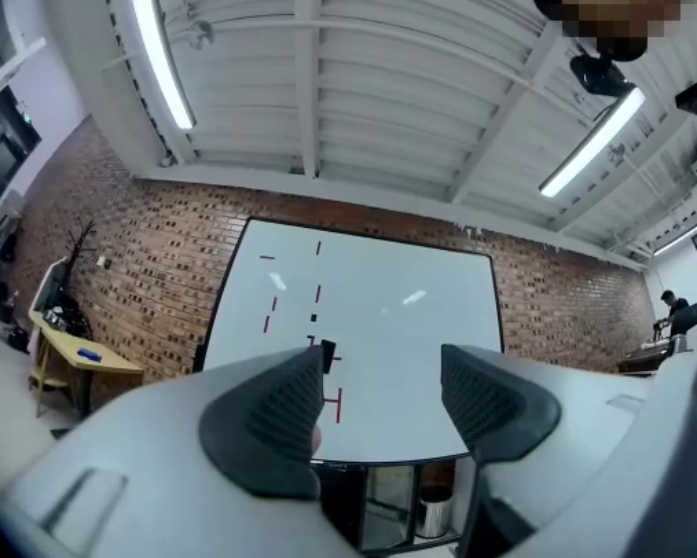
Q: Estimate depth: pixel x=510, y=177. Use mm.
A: It's roughly 1625 mm from the lens.
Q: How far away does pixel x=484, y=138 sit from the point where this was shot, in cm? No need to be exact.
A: About 128 cm.
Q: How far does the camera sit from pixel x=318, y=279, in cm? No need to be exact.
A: About 82 cm.
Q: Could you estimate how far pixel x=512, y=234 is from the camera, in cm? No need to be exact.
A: About 188 cm from the camera.
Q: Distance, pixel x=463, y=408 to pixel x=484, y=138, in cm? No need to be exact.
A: About 205 cm, straight-line.
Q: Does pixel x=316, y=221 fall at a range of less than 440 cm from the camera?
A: yes
